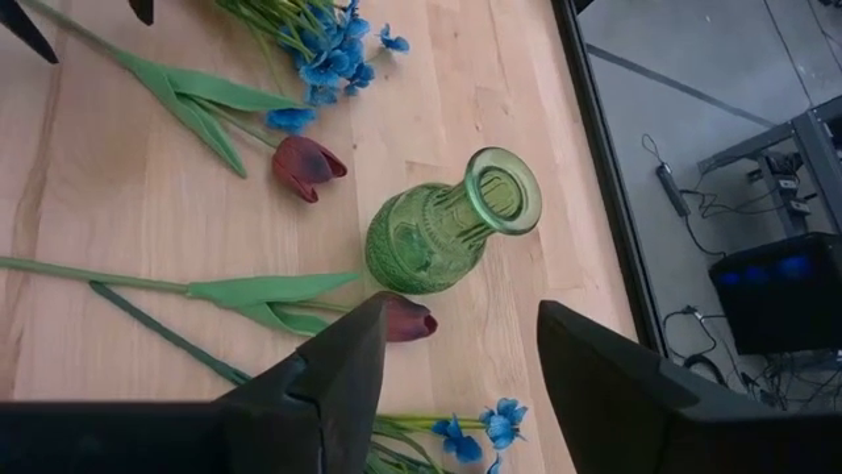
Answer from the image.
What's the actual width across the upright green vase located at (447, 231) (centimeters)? approx. 5.9 cm
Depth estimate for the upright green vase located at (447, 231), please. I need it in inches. approx. 10.0 in
